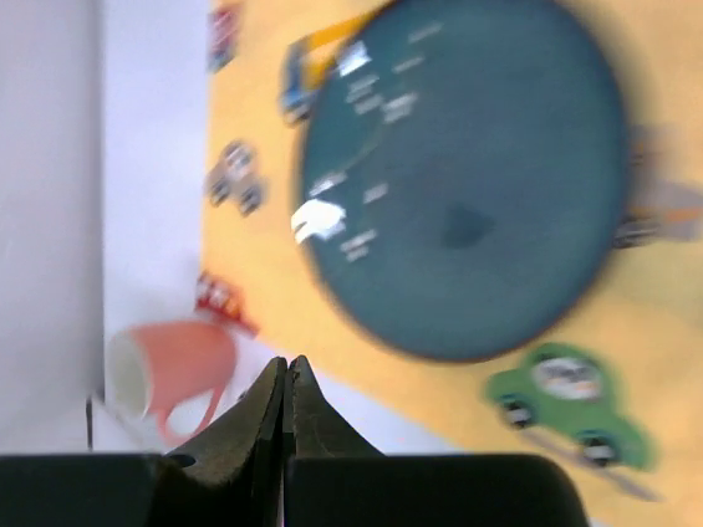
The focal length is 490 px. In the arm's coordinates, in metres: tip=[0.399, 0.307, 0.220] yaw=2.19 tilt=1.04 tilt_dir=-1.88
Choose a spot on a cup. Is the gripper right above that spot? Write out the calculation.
Cup: at (174, 367)
Going straight down, the gripper lands at: (514, 312)
Offset right in the picture ≈ -0.270 m
Offset up in the picture ≈ -0.065 m
Picture right, in the arm's axes = (cos(yaw), sin(yaw)) = (cos(2.19), sin(2.19)) = (-0.580, 0.814)
Picture up, in the arm's axes = (-sin(yaw), cos(yaw)) = (-0.814, -0.580)
Move = offset right · picture right + offset up · picture up = -0.270 · (-0.580, 0.814) + (-0.065) · (-0.814, -0.580) = (0.210, -0.182) m
Goal = tip + move = (0.399, 0.307) + (0.210, -0.182) = (0.609, 0.125) m
Length of the move = √(0.210² + (-0.182)²) = 0.278 m
Lined up (within 0.02 m)? 0.278 ≥ 0.02, so no
